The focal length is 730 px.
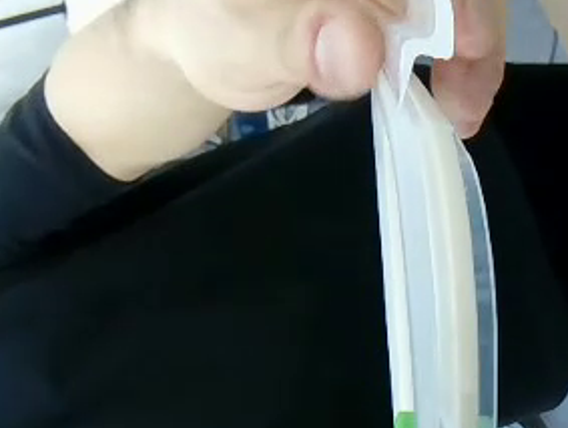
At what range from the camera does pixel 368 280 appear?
546mm

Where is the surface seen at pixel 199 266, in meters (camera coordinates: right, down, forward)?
(-0.061, 0.037, 0.520)

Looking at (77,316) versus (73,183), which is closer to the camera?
(73,183)

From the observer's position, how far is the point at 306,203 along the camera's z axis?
1.810 ft

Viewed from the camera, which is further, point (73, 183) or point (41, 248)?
point (41, 248)

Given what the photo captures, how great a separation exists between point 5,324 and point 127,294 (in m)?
0.092

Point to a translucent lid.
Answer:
(436, 372)

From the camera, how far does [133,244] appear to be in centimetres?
51.6

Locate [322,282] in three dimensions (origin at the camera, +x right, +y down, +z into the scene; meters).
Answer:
(0.028, 0.050, 0.536)

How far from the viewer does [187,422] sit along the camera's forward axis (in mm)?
489

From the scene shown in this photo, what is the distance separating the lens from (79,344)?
48.9 cm

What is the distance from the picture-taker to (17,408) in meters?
0.477

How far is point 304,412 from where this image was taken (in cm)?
50.7

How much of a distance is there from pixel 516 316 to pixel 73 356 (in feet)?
1.180

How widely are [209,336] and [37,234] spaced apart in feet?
0.465

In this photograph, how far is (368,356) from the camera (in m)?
0.530

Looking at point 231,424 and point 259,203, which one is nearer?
point 231,424

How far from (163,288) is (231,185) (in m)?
0.093
